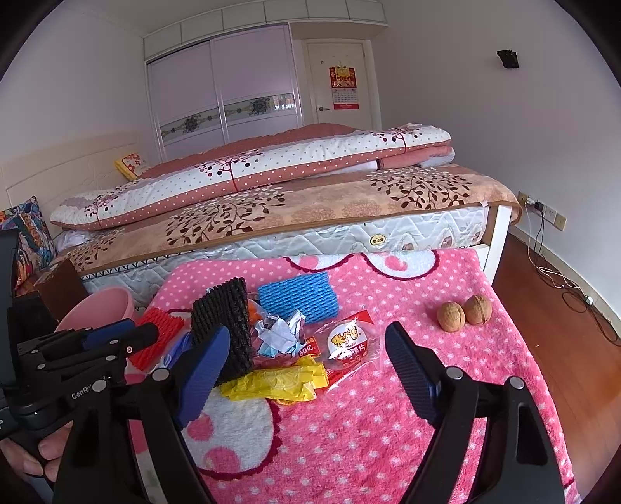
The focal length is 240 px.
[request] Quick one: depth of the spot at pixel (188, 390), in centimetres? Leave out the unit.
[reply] 6.7
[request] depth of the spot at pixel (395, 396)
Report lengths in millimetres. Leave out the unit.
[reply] 185
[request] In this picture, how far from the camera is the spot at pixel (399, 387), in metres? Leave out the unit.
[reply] 0.193
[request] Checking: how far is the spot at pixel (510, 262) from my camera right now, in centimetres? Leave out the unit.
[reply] 103.0
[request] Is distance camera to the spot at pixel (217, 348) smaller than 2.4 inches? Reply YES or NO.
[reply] NO
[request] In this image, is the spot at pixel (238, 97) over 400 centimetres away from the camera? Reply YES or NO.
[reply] NO
